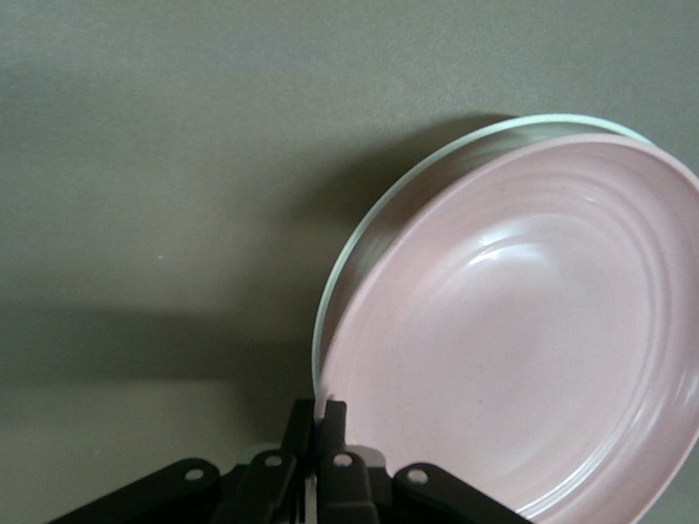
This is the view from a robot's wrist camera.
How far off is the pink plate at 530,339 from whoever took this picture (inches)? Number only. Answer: 7
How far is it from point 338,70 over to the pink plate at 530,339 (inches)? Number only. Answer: 5
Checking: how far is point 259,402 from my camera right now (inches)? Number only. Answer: 8
